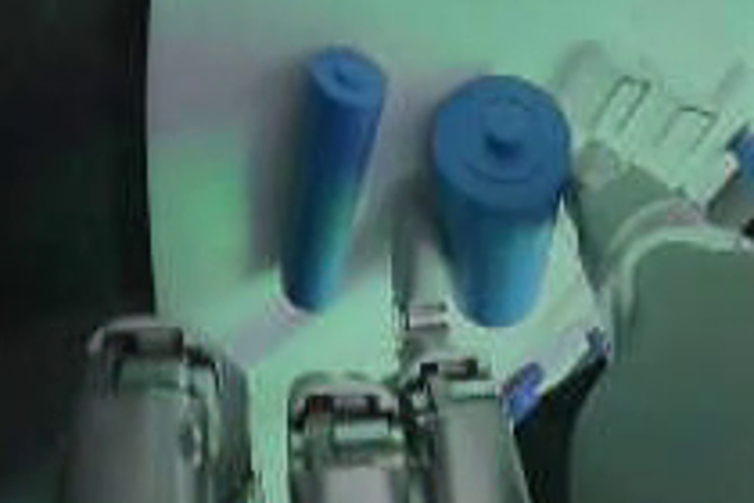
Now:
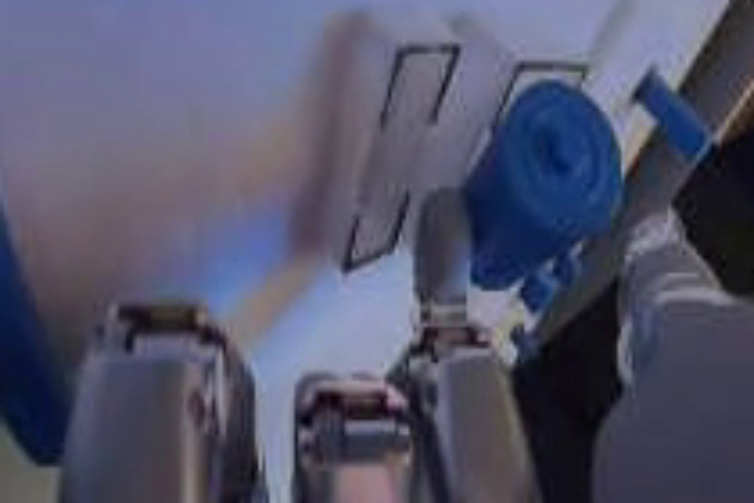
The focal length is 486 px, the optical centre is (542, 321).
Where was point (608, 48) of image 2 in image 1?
[719, 94]
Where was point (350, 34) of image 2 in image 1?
[579, 41]
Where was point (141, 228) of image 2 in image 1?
[415, 134]
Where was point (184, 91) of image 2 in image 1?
[481, 45]
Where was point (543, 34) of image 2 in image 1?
[683, 73]
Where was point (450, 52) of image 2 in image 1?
[641, 72]
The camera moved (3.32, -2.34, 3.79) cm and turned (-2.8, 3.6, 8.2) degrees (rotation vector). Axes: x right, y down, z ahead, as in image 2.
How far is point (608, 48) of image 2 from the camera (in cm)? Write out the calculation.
Same point in image 1: (719, 94)
Lens distortion: too large to triangulate
Estimated depth ~ 18.9 cm
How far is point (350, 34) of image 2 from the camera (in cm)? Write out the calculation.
Same point in image 1: (579, 41)
Lens distortion: too large to triangulate
Estimated depth ~ 9.1 cm
